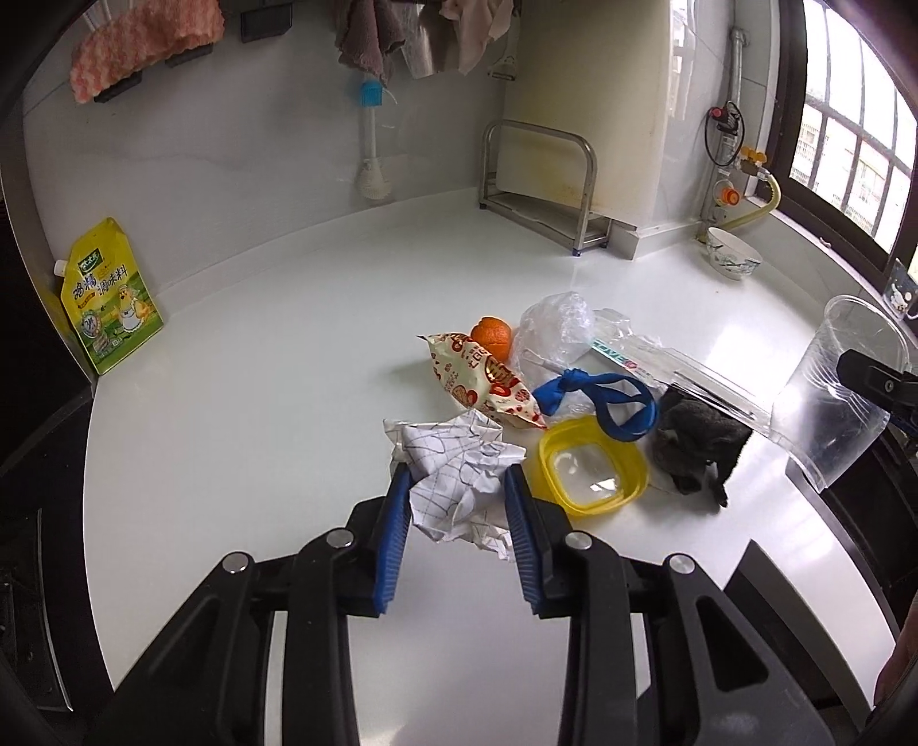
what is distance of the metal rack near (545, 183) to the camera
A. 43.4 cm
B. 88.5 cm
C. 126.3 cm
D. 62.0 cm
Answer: A
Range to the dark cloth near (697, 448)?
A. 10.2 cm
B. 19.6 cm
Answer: B
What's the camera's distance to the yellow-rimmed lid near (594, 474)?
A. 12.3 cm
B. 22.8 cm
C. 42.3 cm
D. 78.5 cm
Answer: B
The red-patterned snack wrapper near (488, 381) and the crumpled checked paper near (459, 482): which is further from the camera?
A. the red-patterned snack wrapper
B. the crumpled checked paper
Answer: A
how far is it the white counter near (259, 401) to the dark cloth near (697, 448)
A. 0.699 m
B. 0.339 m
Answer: B
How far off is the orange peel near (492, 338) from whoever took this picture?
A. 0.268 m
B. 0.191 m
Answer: A
